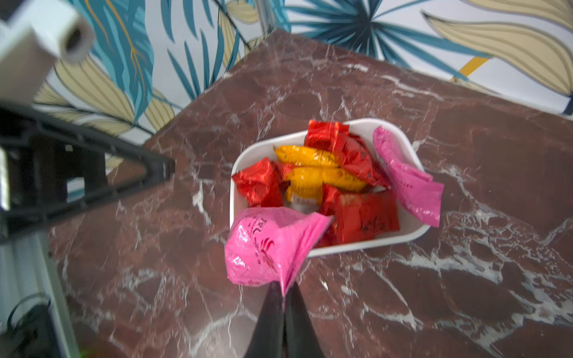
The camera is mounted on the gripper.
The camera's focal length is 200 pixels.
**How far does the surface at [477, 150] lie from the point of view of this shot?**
The surface at [477, 150] sits about 306 millimetres away.

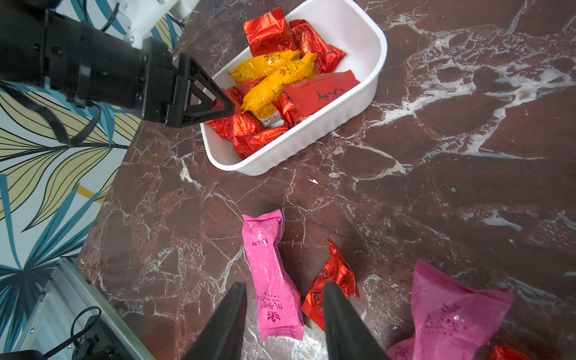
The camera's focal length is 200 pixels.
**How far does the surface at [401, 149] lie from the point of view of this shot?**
The surface at [401, 149] sits about 237 millimetres away.

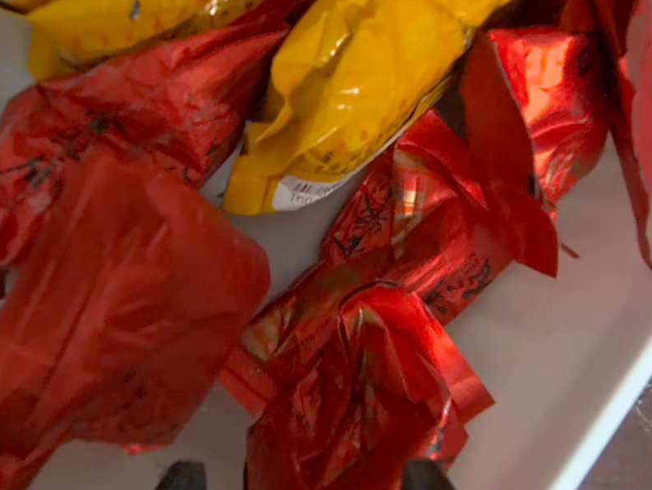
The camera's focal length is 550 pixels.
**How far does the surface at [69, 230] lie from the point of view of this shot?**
The surface at [69, 230] sits about 84 millimetres away.

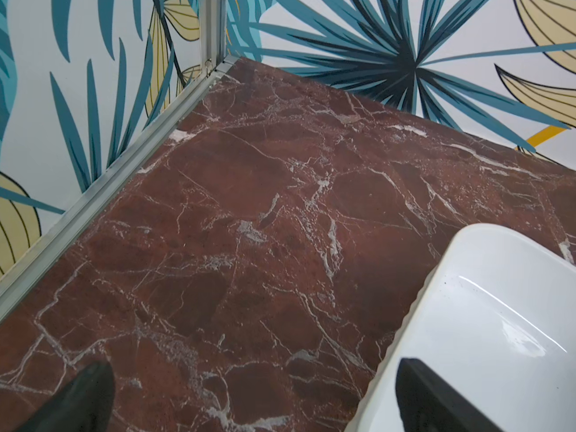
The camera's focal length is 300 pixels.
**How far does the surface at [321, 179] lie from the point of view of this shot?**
The surface at [321, 179] sits about 357 millimetres away.

